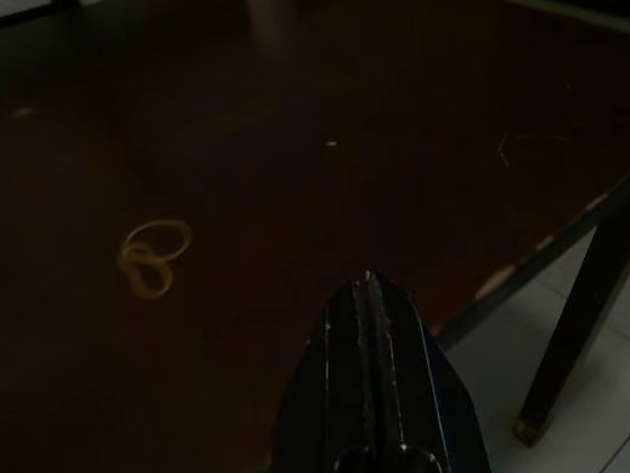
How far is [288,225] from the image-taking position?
0.326 metres

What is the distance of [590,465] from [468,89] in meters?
0.715

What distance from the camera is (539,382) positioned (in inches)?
28.85

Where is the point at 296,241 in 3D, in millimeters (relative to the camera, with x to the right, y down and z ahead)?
(-12, 3, 316)

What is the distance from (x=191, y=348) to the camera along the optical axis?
0.879ft

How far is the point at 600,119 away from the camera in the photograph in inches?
14.79

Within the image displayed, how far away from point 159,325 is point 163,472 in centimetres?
8.2

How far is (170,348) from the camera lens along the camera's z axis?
26.9 centimetres

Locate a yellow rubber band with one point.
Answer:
(153, 257)

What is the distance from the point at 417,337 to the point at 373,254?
0.720 ft

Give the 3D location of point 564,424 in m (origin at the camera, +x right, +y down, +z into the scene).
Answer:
(0.437, 0.330, 0.867)

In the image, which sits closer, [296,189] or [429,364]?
[429,364]

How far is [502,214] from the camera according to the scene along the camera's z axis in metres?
0.317

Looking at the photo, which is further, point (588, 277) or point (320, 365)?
point (588, 277)

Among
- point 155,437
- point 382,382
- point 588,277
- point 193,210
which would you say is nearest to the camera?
point 382,382

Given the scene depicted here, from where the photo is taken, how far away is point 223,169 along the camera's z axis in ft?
1.239

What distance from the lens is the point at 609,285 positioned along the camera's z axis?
0.558m

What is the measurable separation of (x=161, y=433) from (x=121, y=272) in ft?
0.376
